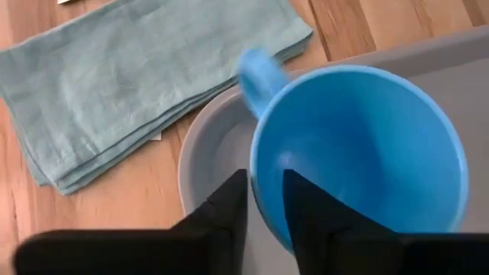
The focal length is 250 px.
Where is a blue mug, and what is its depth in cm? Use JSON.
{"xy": [354, 129], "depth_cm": 13.4}
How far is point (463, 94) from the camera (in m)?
0.204
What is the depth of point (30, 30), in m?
0.212
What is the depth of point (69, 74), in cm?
20.2
